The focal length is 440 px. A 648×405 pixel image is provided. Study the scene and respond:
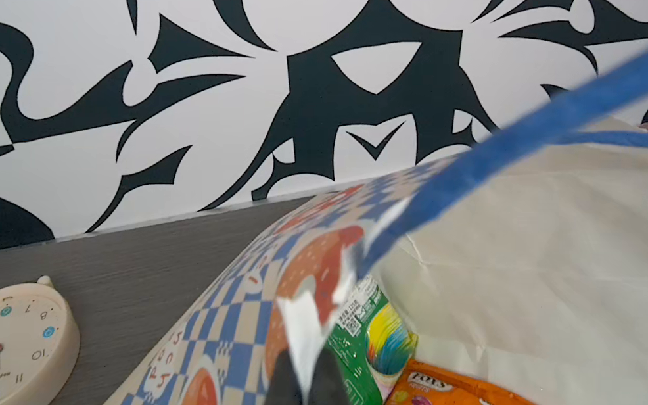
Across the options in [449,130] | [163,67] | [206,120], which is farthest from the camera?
[449,130]

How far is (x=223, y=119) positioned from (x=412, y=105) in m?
0.26

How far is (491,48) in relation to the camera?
57.8 cm

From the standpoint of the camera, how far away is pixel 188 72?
49.5 cm

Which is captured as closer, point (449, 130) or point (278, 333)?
point (278, 333)

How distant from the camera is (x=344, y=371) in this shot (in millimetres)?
334

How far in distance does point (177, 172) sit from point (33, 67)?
200mm

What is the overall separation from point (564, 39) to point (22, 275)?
2.443ft

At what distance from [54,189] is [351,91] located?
393mm

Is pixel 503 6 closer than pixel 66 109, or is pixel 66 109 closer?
pixel 66 109

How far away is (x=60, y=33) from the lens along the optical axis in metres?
0.43

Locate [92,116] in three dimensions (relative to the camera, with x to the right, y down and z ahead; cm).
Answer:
(-27.4, -9.7, 49.7)

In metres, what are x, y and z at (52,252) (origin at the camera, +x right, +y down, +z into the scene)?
(-0.331, 0.053, 0.533)

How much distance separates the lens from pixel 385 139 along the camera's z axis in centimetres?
61.9

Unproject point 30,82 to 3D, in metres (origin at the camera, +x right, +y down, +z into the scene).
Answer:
(-0.325, -0.124, 0.455)

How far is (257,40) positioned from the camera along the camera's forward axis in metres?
0.49

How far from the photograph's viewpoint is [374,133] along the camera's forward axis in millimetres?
609

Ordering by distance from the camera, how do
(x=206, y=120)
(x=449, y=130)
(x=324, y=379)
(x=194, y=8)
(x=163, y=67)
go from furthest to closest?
(x=449, y=130) > (x=206, y=120) > (x=163, y=67) > (x=194, y=8) > (x=324, y=379)

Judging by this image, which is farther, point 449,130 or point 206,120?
point 449,130

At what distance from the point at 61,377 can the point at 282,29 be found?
0.39 m

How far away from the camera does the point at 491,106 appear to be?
2.074ft

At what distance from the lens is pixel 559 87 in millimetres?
643

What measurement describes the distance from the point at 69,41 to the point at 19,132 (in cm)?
12.6
